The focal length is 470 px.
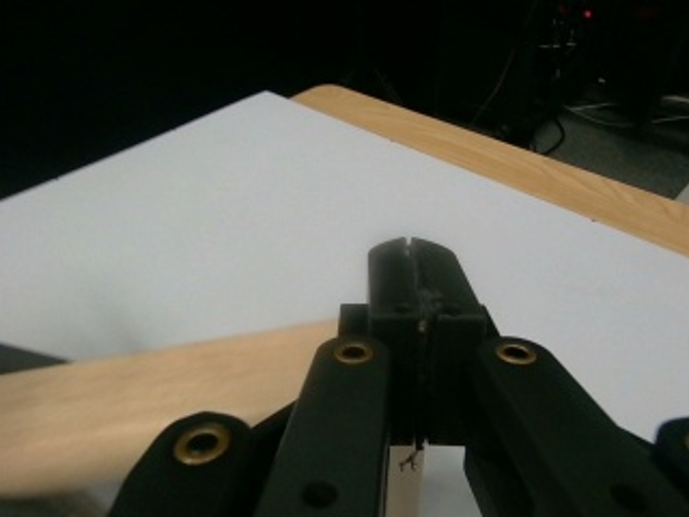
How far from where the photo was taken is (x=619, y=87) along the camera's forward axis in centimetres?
177.9

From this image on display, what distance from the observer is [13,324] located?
1.031 feet

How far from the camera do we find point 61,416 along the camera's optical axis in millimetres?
119

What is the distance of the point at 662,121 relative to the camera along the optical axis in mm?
1649

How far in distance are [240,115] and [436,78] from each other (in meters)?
1.145

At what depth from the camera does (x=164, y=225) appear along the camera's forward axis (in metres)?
0.385

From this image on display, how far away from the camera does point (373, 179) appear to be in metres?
0.411

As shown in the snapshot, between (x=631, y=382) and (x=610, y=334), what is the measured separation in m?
0.032

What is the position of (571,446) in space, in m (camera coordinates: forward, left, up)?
(0.050, -0.025, -0.021)

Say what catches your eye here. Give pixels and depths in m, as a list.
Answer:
- block [164, 393]: 0.122 m

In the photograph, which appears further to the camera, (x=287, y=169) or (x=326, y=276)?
(x=287, y=169)

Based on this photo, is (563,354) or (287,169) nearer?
(563,354)

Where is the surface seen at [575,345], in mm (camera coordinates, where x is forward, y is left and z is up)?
(265, -134, -51)

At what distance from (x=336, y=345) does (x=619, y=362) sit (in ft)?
0.796

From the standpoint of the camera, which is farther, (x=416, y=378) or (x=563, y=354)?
(x=563, y=354)

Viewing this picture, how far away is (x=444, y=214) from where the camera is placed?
14.43 inches

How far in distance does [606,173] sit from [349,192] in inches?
53.25

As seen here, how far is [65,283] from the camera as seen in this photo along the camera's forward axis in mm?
341
